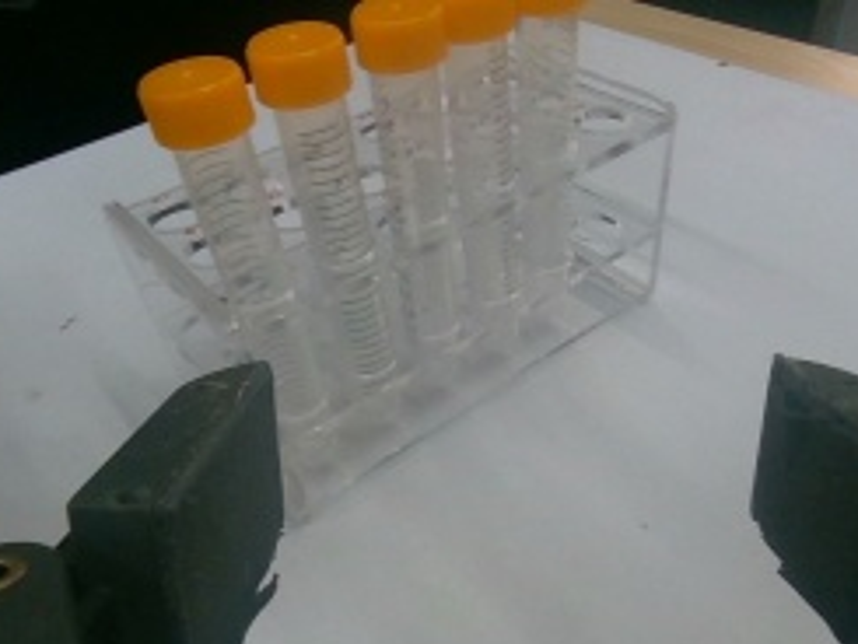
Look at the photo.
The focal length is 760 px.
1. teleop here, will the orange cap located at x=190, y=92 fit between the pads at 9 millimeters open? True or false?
False
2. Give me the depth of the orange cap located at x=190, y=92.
About 144 millimeters
